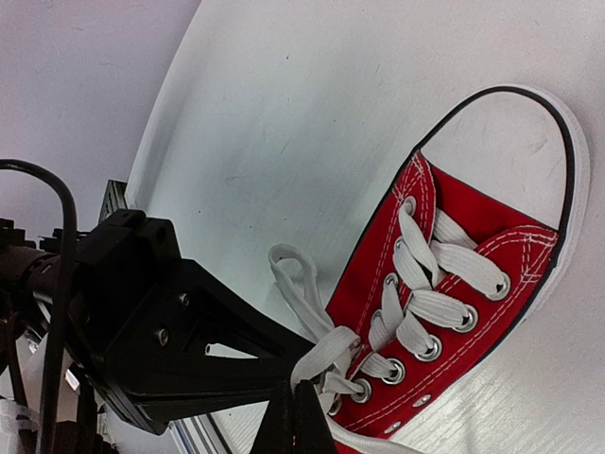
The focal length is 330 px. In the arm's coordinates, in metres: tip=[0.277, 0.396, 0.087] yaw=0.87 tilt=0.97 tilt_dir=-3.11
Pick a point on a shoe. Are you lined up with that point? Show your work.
Shoe: at (465, 248)
Spot straight below the gripper: (358, 372)
Offset right in the image ~ 0.041 m
Offset up in the image ~ 0.044 m
Image right, in the arm's axes = (cos(yaw), sin(yaw)) = (cos(0.87), sin(0.87)) = (0.645, 0.764)
Image up, in the arm's axes = (-sin(yaw), cos(yaw)) = (-0.764, 0.645)
Move = offset right * image right + offset up * image up = 0.041 * (0.645, 0.764) + 0.044 * (-0.764, 0.645) = (-0.007, 0.060) m
Goal = tip + move = (0.277, 0.396) + (-0.007, 0.060) = (0.270, 0.456) m
Length of the move = sqrt((-0.007)**2 + 0.060**2) = 0.060 m
Lined up (within 0.02 m)? 0.060 >= 0.02, so no
